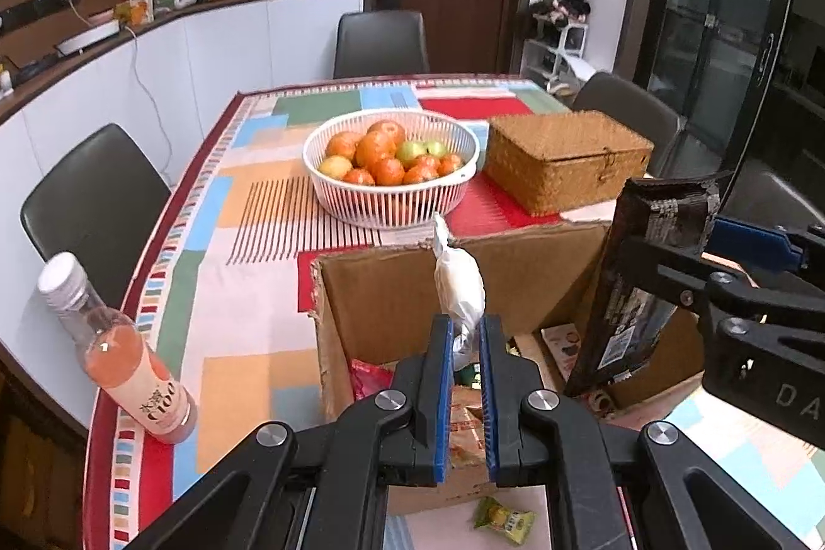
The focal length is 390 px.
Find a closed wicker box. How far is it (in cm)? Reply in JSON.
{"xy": [568, 159], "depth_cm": 51.3}
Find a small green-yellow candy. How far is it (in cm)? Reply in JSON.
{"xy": [505, 519], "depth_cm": 22.6}
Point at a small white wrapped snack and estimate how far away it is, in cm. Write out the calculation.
Position in the image: (461, 288)
Edge pixels: (437, 294), (483, 284)
Apparent size = sqrt((483 - 437)^2 + (294 - 284)^2) = 47 px
True size ≈ 1.6 cm
Distance from the camera = focal length * true size / apparent size = 390 * 1.6 / 47 = 13.3 cm
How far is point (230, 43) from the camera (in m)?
1.422
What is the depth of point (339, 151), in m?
0.562
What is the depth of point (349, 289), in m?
0.256
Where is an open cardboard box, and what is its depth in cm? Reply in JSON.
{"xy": [382, 297], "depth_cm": 27.0}
